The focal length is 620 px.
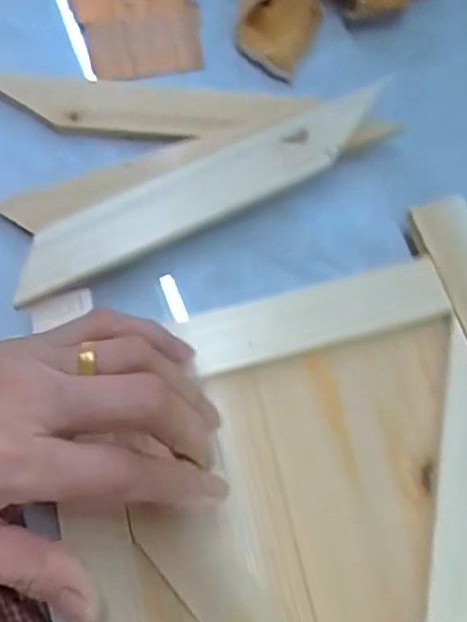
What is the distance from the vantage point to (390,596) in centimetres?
25.4

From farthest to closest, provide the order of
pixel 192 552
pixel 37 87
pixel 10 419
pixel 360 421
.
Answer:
1. pixel 37 87
2. pixel 360 421
3. pixel 192 552
4. pixel 10 419

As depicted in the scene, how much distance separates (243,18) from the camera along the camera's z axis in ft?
1.08

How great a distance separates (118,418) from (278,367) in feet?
0.29

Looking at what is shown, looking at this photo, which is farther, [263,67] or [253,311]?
[263,67]

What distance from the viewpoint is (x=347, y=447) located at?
0.893 ft

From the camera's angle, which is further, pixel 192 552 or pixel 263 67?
pixel 263 67

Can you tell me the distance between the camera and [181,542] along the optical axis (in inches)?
9.82

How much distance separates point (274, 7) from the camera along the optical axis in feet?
1.08

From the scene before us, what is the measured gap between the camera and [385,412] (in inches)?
10.88

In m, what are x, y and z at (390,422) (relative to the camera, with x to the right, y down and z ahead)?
(0.069, 0.049, 0.276)

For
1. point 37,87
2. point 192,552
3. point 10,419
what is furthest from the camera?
point 37,87

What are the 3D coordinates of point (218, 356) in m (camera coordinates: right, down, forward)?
(-0.007, 0.020, 0.273)

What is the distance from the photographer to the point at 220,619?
247 millimetres

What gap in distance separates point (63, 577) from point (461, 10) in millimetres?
346

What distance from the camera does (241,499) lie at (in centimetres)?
25.5

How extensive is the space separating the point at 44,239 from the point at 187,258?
65mm

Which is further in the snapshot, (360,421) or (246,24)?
(246,24)

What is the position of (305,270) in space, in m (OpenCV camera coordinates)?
(0.035, -0.020, 0.307)

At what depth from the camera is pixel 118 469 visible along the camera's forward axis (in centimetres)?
20.8

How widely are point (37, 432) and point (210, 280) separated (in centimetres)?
12.3

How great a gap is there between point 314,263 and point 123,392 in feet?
0.44

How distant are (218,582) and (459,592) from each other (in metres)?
0.10
